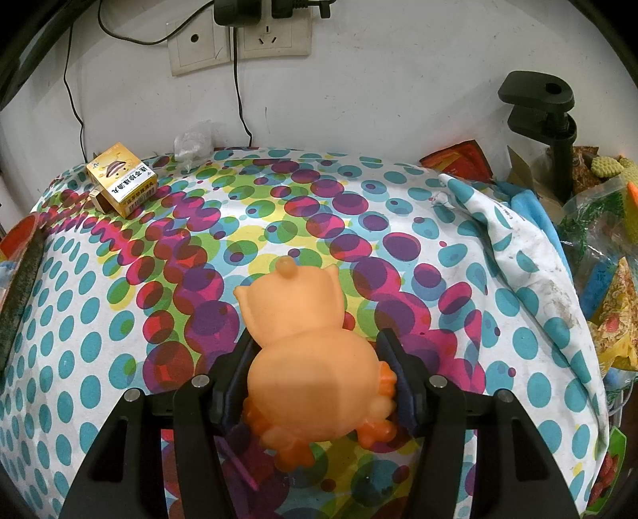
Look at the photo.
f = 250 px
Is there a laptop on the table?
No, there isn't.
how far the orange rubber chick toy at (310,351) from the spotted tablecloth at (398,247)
The distance of the orange rubber chick toy at (310,351) from the spotted tablecloth at (398,247) is about 4.5 in.
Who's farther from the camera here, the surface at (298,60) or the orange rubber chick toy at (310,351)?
Between the surface at (298,60) and the orange rubber chick toy at (310,351), the object deeper in the scene is the surface at (298,60).
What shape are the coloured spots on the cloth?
Round.
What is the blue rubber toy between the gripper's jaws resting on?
The rubber toy is orange, not blue, and it is over the patterned cloth.
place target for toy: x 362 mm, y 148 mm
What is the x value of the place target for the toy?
362 mm
